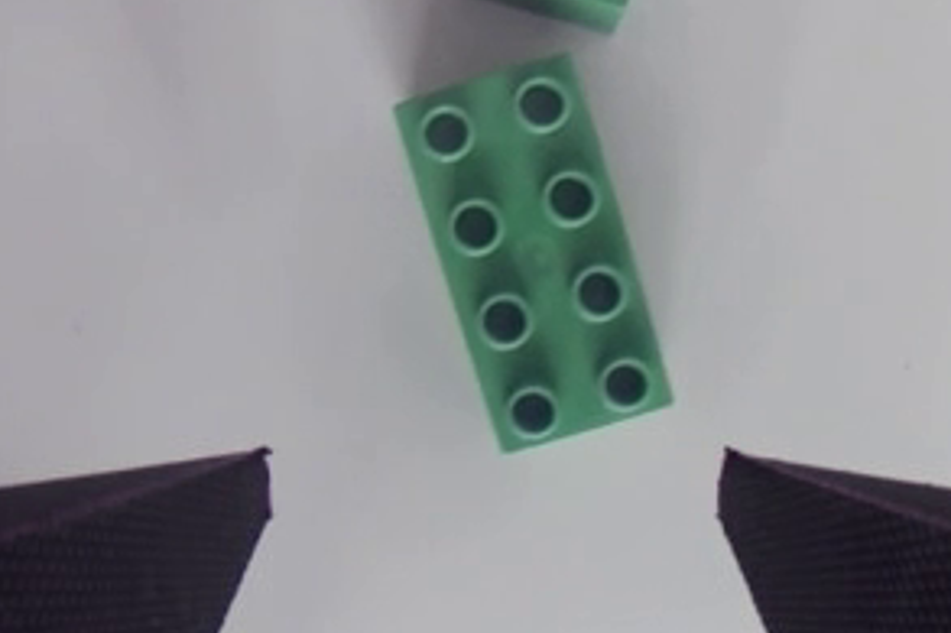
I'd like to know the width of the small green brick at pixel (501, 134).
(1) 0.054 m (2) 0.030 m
(2)
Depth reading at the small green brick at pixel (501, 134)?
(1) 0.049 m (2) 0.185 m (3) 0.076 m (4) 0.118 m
(4)
